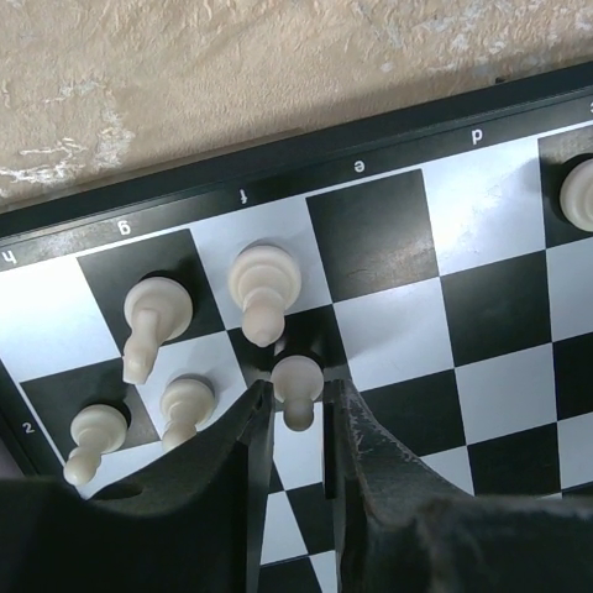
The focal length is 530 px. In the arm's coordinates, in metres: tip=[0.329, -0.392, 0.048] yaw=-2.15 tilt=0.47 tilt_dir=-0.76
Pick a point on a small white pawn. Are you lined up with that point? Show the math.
Small white pawn: at (294, 373)
Where the gripper would land: (305, 380)
Error right in the picture ~ -0.003 m
Error up in the picture ~ 0.001 m
Picture right, in the arm's axes = (cos(yaw), sin(yaw)) = (cos(-2.15), sin(-2.15)) = (-0.547, -0.837)
Picture up, in the arm's axes = (-sin(yaw), cos(yaw)) = (0.837, -0.547)
Move = error right * picture right + error up * picture up = -0.003 * (-0.547, -0.837) + 0.001 * (0.837, -0.547) = (0.002, 0.002) m
Target = tip + move = (0.329, -0.392) + (0.002, 0.002) = (0.331, -0.390) m
Distance to move = sqrt(0.002**2 + 0.002**2) = 0.003 m
Lined up (within 0.02 m)? 0.003 < 0.02, so yes
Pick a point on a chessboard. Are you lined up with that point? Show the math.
Chessboard: at (582, 363)
Where the gripper would land: (305, 380)
Error right in the picture ~ 0.090 m
Error up in the picture ~ -0.002 m
Picture right, in the arm's axes = (cos(yaw), sin(yaw)) = (cos(-2.15), sin(-2.15)) = (-0.547, -0.837)
Picture up, in the arm's axes = (-sin(yaw), cos(yaw)) = (0.837, -0.547)
Move = error right * picture right + error up * picture up = 0.090 * (-0.547, -0.837) + (-0.002) * (0.837, -0.547) = (-0.051, -0.074) m
Target = tip + move = (0.329, -0.392) + (-0.051, -0.074) = (0.278, -0.466) m
Distance to move = sqrt((-0.051)**2 + (-0.074)**2) = 0.090 m
Lined up (within 0.02 m)? 0.090 >= 0.02, so no
